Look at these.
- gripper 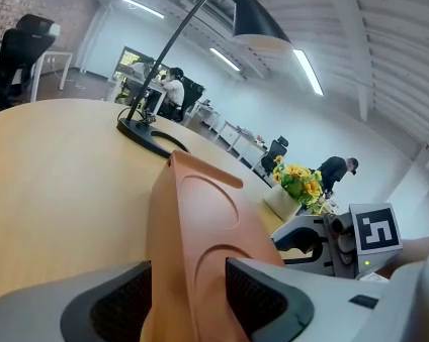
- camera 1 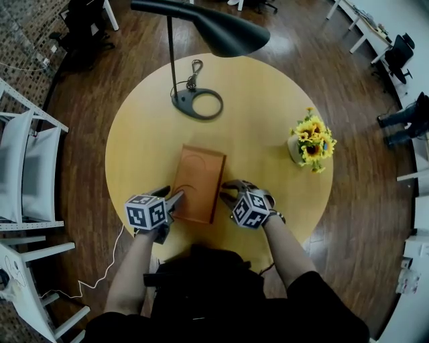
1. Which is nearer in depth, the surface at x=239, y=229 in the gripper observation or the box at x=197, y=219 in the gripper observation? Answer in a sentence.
The box at x=197, y=219 in the gripper observation is closer.
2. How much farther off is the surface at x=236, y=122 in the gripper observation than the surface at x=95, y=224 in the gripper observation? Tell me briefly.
15.7 ft.
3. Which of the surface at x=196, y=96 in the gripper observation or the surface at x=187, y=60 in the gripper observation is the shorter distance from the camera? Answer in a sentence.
The nearer one is the surface at x=196, y=96 in the gripper observation.
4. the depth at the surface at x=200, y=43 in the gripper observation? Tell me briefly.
Maybe 12.5 ft.
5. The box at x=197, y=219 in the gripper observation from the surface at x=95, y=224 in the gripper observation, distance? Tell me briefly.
Around 0.4 ft.
